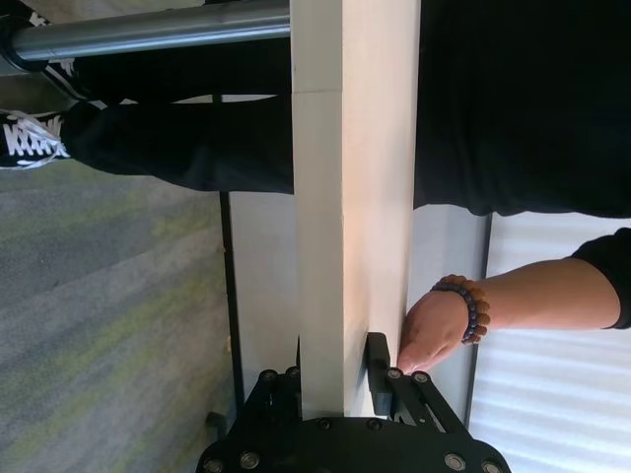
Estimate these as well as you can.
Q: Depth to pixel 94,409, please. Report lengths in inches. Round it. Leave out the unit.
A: 40
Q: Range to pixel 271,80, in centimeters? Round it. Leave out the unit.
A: 69
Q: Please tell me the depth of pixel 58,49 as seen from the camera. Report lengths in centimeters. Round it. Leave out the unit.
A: 35
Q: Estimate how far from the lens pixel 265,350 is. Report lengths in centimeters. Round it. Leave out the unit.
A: 167
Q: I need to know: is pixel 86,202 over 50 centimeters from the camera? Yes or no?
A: Yes.
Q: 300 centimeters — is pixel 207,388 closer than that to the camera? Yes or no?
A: Yes.
